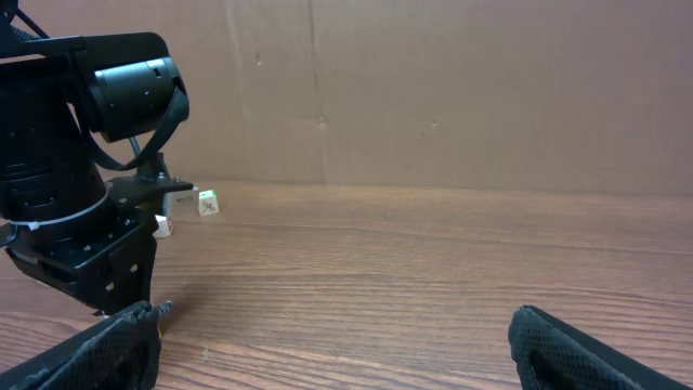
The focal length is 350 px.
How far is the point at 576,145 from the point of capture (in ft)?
1.796

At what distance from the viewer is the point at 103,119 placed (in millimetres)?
225

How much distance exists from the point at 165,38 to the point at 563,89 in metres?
0.658

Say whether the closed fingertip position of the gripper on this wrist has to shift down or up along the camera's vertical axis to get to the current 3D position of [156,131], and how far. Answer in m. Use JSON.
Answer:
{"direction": "up", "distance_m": 0.079}

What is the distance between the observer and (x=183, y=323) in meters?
0.355

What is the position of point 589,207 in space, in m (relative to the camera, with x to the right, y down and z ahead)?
(0.374, 0.021, 0.529)

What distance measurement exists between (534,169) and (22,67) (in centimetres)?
62.6

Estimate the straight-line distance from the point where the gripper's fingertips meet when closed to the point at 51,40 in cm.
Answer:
23.5

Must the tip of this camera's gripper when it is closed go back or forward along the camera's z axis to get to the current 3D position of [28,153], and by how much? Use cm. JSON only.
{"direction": "forward", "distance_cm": 11.4}

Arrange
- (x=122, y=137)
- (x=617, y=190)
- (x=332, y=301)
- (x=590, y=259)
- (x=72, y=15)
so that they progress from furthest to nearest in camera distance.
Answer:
1. (x=72, y=15)
2. (x=617, y=190)
3. (x=590, y=259)
4. (x=332, y=301)
5. (x=122, y=137)

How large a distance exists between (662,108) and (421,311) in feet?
1.561

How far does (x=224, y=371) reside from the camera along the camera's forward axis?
11.85 inches

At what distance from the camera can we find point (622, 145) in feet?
1.753

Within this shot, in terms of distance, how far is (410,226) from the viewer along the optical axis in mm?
504

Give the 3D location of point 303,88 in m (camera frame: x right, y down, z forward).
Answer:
(-0.067, -0.179, 0.597)

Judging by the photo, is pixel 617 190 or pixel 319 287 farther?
pixel 617 190

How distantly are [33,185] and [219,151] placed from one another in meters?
0.478

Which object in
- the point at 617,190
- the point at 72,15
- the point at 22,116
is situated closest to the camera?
the point at 22,116

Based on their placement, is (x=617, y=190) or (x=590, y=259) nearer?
(x=590, y=259)

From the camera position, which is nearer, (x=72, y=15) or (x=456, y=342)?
(x=456, y=342)

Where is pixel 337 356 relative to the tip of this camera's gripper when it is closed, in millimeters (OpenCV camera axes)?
(-5, 109, 214)

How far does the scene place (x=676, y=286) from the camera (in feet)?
1.203

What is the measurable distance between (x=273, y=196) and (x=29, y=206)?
40.9 cm

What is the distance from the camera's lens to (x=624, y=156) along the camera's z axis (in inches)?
21.27

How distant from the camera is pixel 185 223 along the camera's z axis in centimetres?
54.8

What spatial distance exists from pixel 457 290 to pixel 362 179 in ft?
1.019

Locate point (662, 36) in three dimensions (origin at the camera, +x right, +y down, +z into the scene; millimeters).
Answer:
(429, -212, 470)
